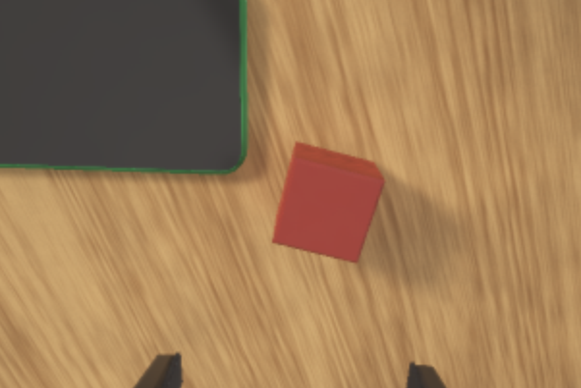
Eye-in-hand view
how far do the fingers have to go forward to get to the block seen at (327, 203)
approximately 4.3 cm
What translation of the gripper, in its own frame, lands the fingertips on the phone seen at (47, 64)?
9.8 cm left, 8.9 cm up, 7.0 cm forward
How long is a straight line from the fingertips to the point at (365, 70)?
approximately 12.0 cm
Horizontal and vertical move so the jaws point at the block seen at (327, 203)?
1.1 cm right, 4.3 cm up
